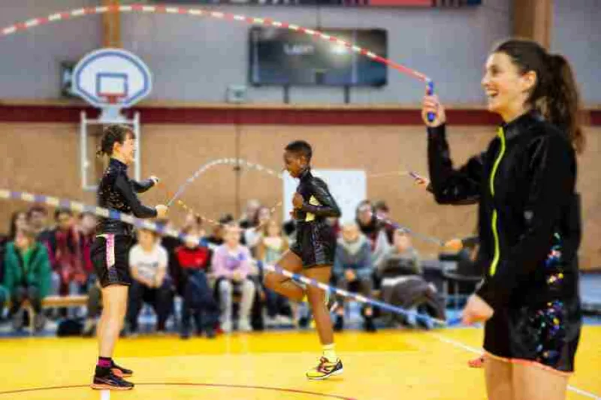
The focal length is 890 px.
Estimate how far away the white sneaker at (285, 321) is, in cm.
1196.1
